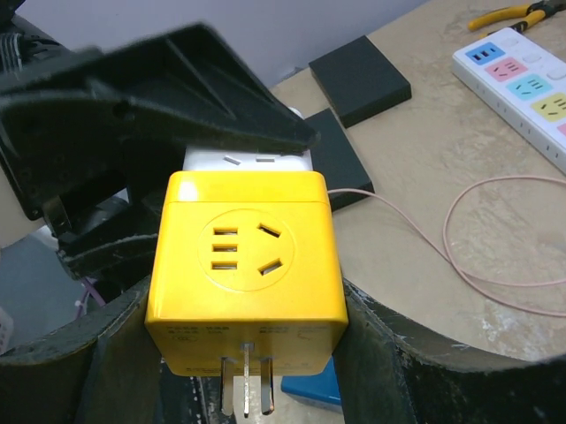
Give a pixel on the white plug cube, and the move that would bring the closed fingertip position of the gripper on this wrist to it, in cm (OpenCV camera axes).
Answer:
[247,161], offset (-0.2, -4.9, 0.9)

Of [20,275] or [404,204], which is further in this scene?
[20,275]

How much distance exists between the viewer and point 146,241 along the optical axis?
19.8 centimetres

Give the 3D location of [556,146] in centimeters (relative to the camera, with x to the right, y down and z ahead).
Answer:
(27.3, -6.6, 40.2)

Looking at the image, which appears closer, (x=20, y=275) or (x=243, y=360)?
(x=243, y=360)

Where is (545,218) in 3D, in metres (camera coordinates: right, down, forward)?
(0.255, 0.007, 0.392)

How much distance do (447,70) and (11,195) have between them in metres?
0.563

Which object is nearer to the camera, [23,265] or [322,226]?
[322,226]

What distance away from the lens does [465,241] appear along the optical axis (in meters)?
0.406

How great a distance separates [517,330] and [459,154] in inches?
8.40

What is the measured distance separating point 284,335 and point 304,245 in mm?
28

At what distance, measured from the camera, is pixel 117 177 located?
0.200 metres

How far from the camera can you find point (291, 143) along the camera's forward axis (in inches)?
6.23

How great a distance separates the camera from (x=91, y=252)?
0.191m

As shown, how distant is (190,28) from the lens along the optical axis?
0.569ft

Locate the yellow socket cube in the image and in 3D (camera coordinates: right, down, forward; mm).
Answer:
(247, 255), at (-11, 14, 118)

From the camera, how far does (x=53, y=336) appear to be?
79 mm

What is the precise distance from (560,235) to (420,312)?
0.488 ft

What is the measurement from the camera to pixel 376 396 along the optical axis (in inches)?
3.55
